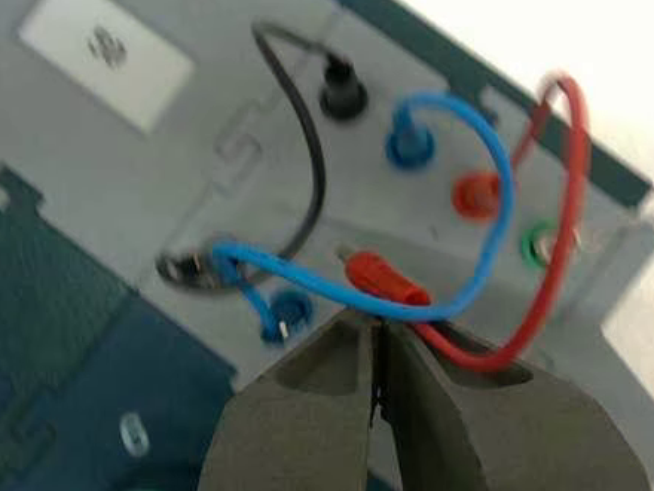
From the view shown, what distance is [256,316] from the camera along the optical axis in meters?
0.18

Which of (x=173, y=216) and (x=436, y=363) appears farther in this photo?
(x=173, y=216)

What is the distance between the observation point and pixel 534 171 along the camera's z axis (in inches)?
7.02

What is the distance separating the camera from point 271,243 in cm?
18.4

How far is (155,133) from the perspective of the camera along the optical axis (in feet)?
0.61

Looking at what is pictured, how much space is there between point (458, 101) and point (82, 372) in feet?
0.44

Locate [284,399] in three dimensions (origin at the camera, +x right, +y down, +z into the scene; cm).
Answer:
(-0.6, 2.0, 8.6)

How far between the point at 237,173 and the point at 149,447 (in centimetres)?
8.3

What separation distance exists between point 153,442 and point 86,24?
0.12m

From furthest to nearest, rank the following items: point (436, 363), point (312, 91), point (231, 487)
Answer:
point (312, 91)
point (436, 363)
point (231, 487)

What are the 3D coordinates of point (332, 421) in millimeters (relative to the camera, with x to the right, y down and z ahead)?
(1, 22, 81)

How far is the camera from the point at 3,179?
0.19 metres

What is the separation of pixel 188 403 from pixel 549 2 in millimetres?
211

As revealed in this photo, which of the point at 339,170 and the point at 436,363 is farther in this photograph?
the point at 339,170

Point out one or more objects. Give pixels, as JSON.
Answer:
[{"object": "blue wire", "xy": [486, 258]}, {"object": "black wire", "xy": [318, 170]}, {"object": "red wire", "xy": [570, 189]}]

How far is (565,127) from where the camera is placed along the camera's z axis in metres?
0.18

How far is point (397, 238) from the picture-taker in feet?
0.59

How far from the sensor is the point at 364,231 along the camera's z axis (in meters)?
0.18
